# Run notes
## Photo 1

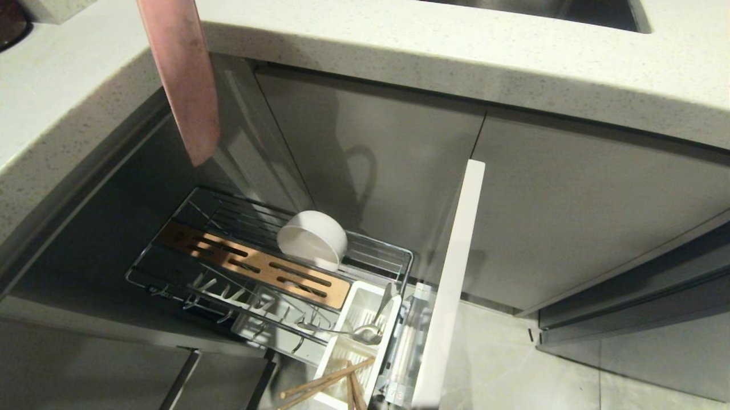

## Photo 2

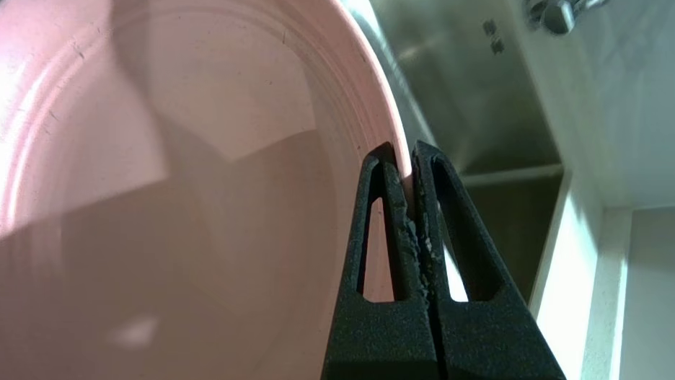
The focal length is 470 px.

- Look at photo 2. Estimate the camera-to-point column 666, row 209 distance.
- 77.5 centimetres.
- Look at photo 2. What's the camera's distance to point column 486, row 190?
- 82.6 centimetres.
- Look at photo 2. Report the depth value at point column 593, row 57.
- 68.5 centimetres.
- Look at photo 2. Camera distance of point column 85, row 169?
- 20.0 centimetres.
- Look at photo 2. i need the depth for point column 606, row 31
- 65.2 centimetres.
